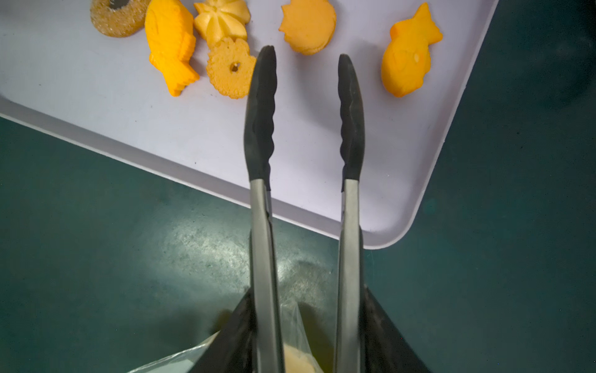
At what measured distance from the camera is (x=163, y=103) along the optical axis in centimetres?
17.9

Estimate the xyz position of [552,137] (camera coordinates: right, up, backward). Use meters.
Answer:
(0.210, 0.035, -0.177)

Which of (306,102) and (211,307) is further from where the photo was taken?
(211,307)

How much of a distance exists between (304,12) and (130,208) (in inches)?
8.46

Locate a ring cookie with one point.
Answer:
(231, 69)

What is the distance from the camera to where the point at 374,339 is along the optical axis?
2.81 inches

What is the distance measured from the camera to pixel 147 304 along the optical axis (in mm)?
198

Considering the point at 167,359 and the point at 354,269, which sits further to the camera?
the point at 167,359

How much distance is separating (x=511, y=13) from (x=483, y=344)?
270mm

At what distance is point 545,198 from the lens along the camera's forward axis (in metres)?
0.182

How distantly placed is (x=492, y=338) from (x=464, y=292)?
52mm

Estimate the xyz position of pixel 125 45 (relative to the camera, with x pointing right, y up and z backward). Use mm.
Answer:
(-151, 106, -175)

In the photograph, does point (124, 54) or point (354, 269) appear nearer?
point (354, 269)

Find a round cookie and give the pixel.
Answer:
(307, 25)

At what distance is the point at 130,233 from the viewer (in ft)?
0.630

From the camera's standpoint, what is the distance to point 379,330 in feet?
0.231

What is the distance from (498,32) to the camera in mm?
170

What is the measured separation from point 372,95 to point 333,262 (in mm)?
139

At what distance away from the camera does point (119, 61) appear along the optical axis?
0.578 feet
